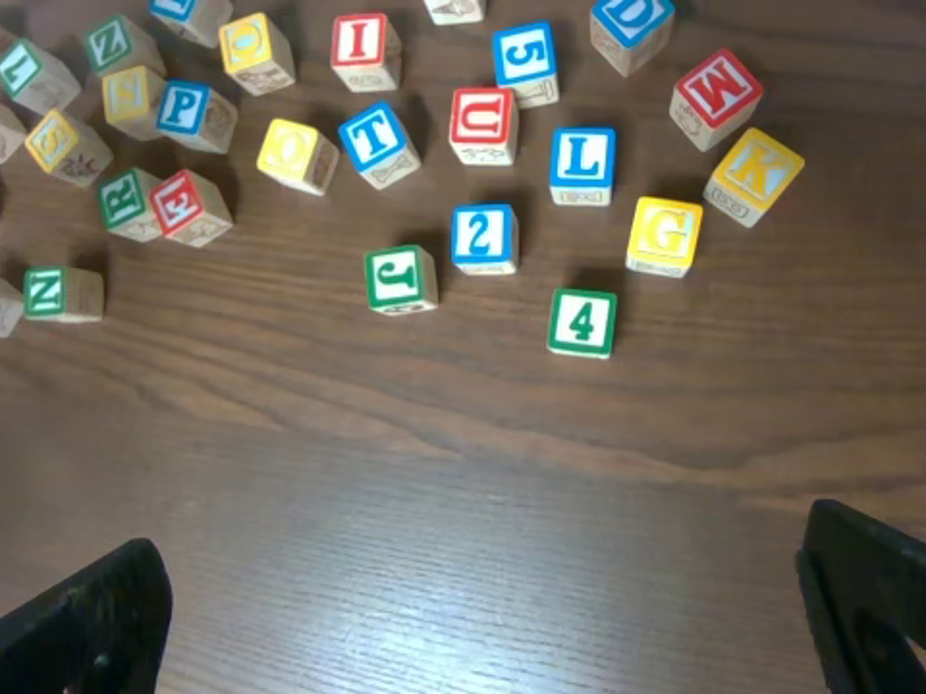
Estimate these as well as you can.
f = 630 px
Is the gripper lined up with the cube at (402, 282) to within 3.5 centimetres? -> No.
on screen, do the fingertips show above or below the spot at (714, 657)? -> Above.
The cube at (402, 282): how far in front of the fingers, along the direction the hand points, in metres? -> 0.234 metres.
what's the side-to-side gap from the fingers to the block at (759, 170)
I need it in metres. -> Right: 0.136 metres.
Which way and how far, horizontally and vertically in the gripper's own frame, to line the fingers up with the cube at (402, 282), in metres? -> Left: 0.033 metres, down: 0.034 metres.
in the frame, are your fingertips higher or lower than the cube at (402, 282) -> Lower.
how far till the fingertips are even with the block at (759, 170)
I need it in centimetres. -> 22.5 centimetres.
